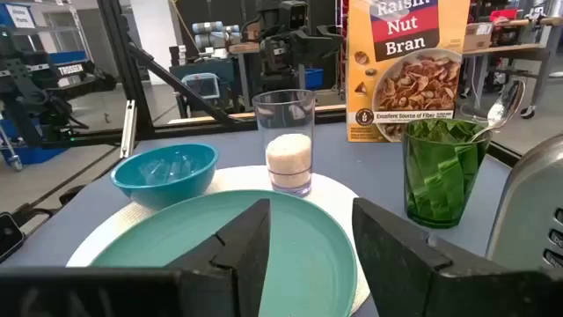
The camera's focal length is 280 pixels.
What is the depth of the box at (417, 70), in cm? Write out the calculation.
Physical size: about 19.9 cm
Edge pixels: (347, 70), (458, 70)
Apparent size = 458 - 347 = 111 px
Distance = focal length * physical size / apparent size = 280 * 19.9 / 111 = 50.2 cm
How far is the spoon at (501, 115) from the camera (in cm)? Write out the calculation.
Physical size: about 2.2 cm
Edge pixels: (491, 107), (508, 120)
Apparent size = sqrt((508 - 491)^2 + (120 - 107)^2) = 21 px
Distance = focal length * physical size / apparent size = 280 * 2.2 / 21 = 29.3 cm
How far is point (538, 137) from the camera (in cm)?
246.9
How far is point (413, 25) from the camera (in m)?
0.493
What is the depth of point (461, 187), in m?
0.304
